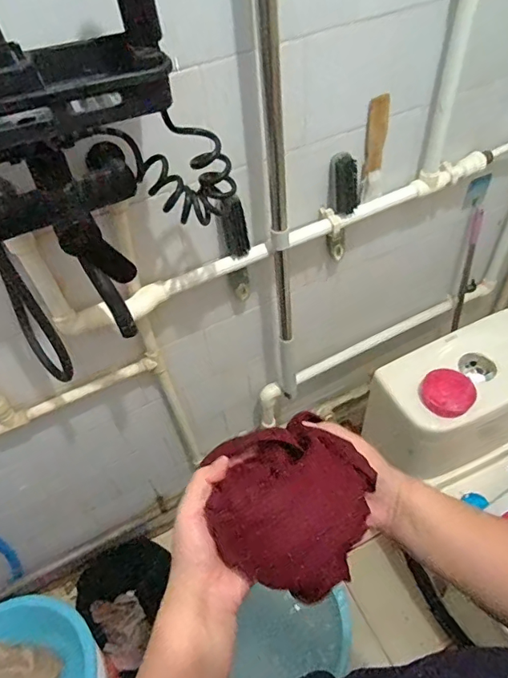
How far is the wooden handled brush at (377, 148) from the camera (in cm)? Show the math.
Edge pixels: (381, 95), (368, 200)
True span across the view ≈ 17.3 cm
Span in the image = √((381 − 368)² + (200 − 95)²) = 106 px
Focal length ≈ 480 px
Distance from the camera = focal length × true span / span in the image = 480 × 17.3 / 106 = 78.3 cm
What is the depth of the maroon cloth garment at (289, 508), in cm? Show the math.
Edge pixels: (303, 411), (303, 603)
True span across the view ≈ 16.3 cm
Span in the image = 603 − 411 = 192 px
Distance from the camera = focal length × true span / span in the image = 480 × 16.3 / 192 = 40.8 cm
